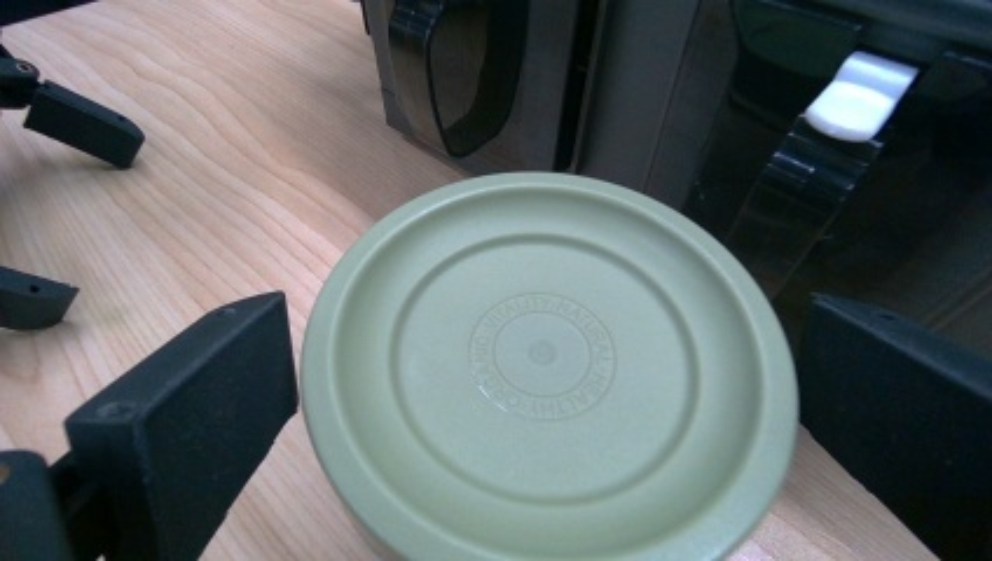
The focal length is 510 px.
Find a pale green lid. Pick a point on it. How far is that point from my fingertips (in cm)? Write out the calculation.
Where the fingertips would meet: pixel (535, 309), depth ≈ 11.2 cm
Pale green lid: pixel (548, 379), depth ≈ 8.4 cm
Forward = object depth − fingertip depth = 8.4 − 11.2 = -2.8 cm
Right of the fingertips ≈ 0.0 cm
Down from the fingertips ≈ 1.0 cm
Total distance = √(forward² + right² + down²) = √((-2.8)² + 0.0² + 1.0²) = 3.0 cm
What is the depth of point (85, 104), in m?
0.222
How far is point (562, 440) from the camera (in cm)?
7.8
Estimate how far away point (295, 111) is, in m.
0.279
